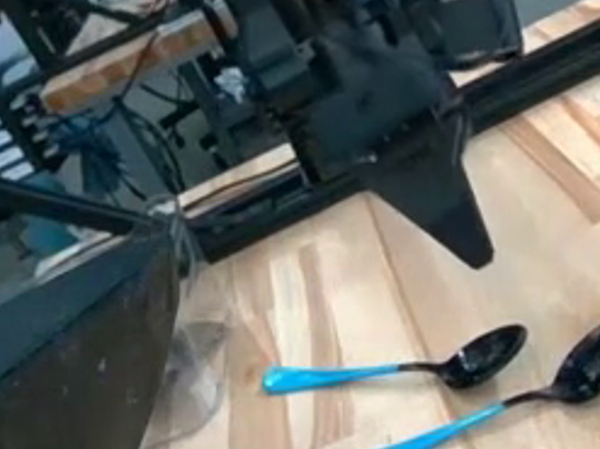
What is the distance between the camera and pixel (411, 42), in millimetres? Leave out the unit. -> 382
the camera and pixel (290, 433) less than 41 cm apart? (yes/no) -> No.
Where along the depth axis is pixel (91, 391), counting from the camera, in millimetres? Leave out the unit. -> 87
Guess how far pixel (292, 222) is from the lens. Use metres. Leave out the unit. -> 0.754
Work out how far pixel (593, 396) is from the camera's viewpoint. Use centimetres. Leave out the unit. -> 42.9
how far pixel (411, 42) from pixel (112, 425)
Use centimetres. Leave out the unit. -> 32.0
